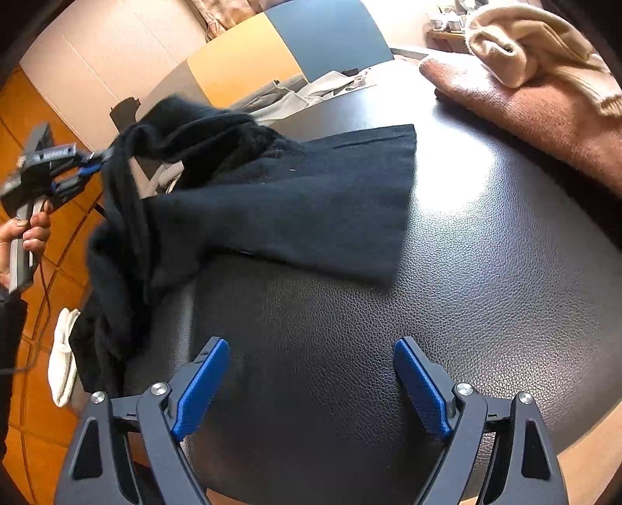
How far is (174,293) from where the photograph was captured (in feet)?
0.802

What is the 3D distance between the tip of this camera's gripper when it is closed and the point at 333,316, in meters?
0.033

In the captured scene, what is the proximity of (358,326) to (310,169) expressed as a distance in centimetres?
18.6

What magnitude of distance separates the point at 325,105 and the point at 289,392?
46.3 centimetres

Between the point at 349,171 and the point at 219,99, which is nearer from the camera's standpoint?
the point at 349,171

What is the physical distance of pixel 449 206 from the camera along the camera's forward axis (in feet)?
0.521

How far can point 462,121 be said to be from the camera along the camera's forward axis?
7.94 inches

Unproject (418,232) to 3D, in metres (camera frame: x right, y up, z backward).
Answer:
(0.080, 0.028, -0.160)

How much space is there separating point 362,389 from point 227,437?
0.358 ft

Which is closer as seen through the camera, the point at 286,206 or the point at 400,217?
the point at 400,217

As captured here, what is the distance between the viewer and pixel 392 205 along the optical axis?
0.183 m

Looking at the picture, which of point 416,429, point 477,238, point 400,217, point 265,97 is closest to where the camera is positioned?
point 416,429

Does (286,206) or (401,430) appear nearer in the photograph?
(401,430)

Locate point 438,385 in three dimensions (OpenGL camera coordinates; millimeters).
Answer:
(47, -42, -71)

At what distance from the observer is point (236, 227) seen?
223mm

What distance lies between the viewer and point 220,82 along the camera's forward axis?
26.87 inches

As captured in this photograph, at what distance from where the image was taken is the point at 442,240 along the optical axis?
148 mm

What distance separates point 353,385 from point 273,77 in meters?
1.008

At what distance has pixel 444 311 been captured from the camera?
126 millimetres

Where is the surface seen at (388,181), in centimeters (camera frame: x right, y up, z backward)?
(7.1, 8.1, -19.7)

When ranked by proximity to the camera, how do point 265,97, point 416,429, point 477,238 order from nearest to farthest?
point 416,429
point 477,238
point 265,97

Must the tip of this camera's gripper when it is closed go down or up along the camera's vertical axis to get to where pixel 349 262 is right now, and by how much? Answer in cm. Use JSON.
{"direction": "up", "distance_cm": 4.3}

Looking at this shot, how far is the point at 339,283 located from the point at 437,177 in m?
0.130

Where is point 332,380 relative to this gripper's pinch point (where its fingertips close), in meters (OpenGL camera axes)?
(0.013, -0.030, -0.006)

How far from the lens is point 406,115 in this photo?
250 mm

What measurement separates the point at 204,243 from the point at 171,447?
0.708 ft

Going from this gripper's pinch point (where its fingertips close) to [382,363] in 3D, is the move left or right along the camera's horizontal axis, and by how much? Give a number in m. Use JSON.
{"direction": "right", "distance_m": 0.042}
